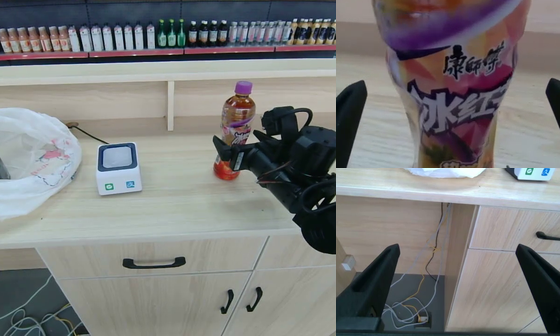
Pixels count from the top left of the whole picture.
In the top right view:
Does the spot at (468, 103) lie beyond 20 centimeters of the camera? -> no
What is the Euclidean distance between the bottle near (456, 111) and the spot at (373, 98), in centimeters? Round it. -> 20 centimeters
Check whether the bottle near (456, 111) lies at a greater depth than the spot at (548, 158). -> no
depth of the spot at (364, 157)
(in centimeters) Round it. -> 20 centimeters
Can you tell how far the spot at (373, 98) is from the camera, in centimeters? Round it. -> 27 centimeters
